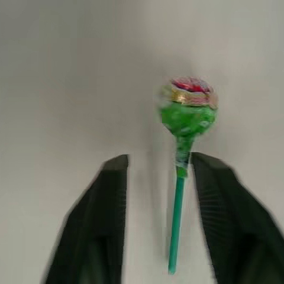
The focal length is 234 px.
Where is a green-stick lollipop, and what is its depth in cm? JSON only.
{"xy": [188, 108], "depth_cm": 9.3}
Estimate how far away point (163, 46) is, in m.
0.114
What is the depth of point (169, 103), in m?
0.095
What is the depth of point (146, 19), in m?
0.114
